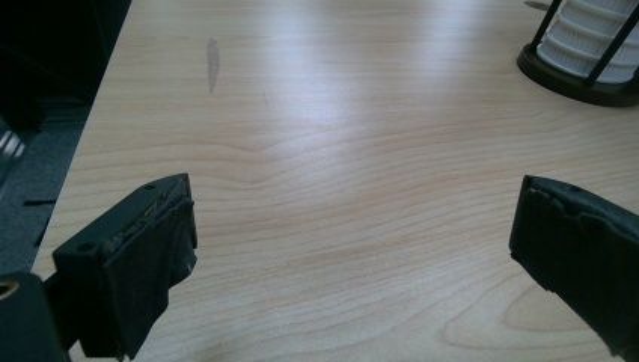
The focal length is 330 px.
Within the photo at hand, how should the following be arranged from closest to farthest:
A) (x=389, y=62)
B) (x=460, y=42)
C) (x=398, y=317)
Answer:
(x=398, y=317) < (x=389, y=62) < (x=460, y=42)

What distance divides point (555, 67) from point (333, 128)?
222 millimetres

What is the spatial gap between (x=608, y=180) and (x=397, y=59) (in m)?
0.179

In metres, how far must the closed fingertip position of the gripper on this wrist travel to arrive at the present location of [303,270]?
0.040

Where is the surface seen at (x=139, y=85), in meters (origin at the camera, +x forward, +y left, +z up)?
(0.222, 0.123, 0.066)

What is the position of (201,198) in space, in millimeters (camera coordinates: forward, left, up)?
(157, 57, -8)

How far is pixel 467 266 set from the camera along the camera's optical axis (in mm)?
144

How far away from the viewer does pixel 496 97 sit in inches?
10.27

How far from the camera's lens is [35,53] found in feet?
3.543

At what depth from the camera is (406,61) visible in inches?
11.55

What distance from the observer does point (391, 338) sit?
11.9 cm

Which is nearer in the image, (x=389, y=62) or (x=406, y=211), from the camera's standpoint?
(x=406, y=211)

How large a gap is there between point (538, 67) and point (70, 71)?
1391 millimetres

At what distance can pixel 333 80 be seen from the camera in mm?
253

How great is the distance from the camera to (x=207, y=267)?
132 mm

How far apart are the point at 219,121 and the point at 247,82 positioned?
0.052m

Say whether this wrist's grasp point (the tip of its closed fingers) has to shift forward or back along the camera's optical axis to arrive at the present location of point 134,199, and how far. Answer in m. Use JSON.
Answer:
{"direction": "back", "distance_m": 0.038}

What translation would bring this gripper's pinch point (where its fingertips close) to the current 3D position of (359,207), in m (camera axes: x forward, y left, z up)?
(0.049, -0.010, -0.005)

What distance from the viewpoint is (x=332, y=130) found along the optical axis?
20.7 cm

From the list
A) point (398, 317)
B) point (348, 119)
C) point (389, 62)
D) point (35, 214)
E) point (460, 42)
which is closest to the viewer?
point (398, 317)

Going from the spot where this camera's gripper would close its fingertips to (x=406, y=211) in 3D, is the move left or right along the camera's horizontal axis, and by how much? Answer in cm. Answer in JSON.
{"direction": "right", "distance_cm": 3.4}

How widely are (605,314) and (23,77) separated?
1.530 meters

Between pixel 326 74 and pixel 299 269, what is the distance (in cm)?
17.4

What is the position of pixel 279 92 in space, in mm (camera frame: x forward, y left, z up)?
(233, 28, 63)

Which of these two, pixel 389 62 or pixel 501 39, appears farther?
pixel 501 39

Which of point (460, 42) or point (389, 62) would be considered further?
point (460, 42)

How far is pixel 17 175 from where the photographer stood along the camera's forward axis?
1.011 metres
